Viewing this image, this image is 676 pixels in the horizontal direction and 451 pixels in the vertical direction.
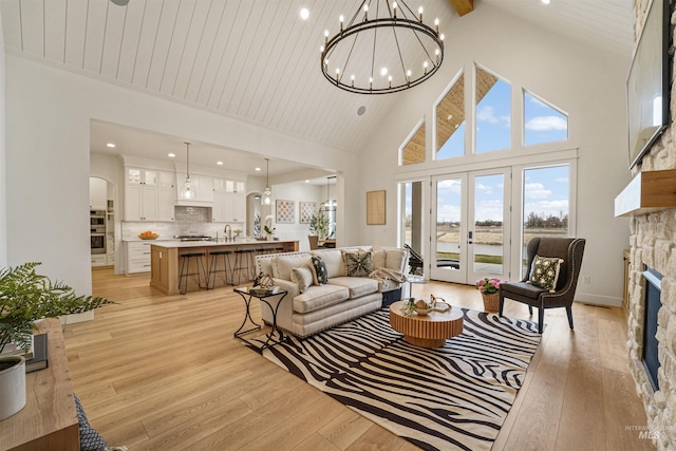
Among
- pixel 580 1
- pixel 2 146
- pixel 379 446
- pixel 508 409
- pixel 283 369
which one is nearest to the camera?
pixel 379 446

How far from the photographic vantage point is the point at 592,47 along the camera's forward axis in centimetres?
463

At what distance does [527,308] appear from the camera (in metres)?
4.41

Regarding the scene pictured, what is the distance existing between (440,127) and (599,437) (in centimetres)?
592

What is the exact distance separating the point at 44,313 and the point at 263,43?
15.6 ft

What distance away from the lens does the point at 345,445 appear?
1.77 m

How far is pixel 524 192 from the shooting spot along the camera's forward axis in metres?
5.52

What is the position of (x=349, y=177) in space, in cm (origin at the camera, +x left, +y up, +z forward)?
(-29, 124, 775)

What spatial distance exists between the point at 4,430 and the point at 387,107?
7.49 metres

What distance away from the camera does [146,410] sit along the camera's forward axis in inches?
82.1

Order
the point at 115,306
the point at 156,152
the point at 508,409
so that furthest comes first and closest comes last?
the point at 156,152 → the point at 115,306 → the point at 508,409

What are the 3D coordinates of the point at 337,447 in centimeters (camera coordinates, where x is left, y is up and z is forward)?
(0, -131, 176)

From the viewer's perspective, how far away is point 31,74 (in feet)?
11.5

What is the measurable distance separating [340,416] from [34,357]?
168 centimetres

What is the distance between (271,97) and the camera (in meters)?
5.41

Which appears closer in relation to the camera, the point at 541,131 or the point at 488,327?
the point at 488,327

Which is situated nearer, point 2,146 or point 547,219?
point 2,146

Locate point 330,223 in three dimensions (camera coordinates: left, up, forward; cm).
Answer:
(32, 8, 1193)

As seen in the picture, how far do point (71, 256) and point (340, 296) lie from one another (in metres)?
3.48

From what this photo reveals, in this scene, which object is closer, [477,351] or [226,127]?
[477,351]

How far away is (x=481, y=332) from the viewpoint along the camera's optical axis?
3494mm

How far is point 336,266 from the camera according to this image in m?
4.41

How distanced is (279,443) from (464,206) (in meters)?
5.56
